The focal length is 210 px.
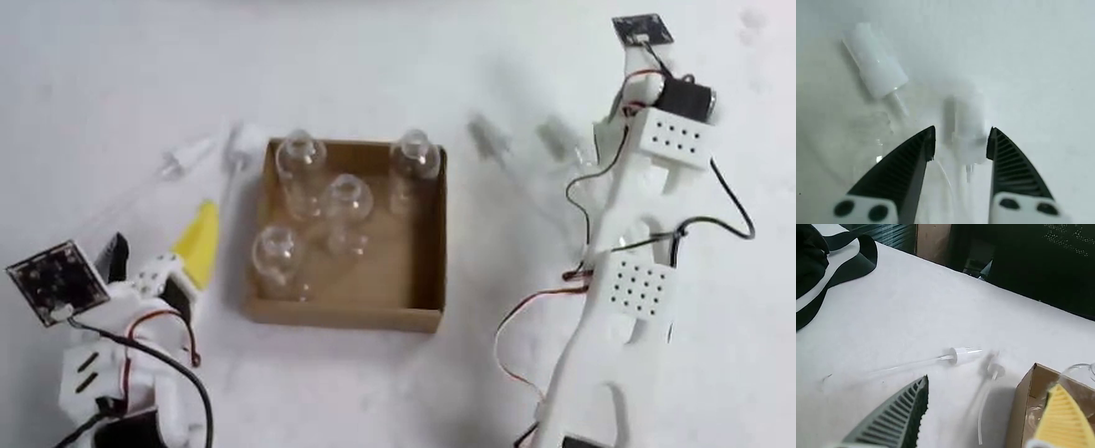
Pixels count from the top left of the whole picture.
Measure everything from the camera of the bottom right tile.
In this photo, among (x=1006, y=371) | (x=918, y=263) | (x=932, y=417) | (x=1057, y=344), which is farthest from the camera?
(x=918, y=263)

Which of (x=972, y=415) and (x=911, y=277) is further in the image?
(x=911, y=277)

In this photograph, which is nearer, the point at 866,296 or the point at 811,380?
the point at 811,380

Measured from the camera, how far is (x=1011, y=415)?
236 mm

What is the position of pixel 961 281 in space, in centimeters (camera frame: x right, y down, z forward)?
(3.0, -10.9, 42.3)

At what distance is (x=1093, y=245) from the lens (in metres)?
0.424

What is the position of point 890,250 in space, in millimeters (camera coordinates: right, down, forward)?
(-121, -185, 456)

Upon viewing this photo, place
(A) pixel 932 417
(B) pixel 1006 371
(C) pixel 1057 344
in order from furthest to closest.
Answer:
(C) pixel 1057 344 > (B) pixel 1006 371 > (A) pixel 932 417

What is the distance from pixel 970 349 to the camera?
0.987ft

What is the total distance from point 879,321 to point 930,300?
0.099 metres

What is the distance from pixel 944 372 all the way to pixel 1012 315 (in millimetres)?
181

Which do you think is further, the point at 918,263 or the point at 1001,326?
the point at 918,263

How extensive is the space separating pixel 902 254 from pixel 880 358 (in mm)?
277

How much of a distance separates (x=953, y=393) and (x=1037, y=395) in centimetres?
10.6

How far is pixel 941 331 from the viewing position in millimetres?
315

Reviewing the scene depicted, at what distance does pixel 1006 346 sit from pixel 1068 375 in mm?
136

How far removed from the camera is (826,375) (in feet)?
0.774

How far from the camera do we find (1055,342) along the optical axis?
34.8 centimetres

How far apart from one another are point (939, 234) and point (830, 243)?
0.801m

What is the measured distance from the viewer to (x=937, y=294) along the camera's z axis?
379 millimetres

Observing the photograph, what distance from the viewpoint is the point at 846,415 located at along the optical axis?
0.211 metres

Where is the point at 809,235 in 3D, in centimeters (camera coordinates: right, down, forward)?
(-18.3, -13.5, 28.1)

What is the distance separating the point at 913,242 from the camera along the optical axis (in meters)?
1.001
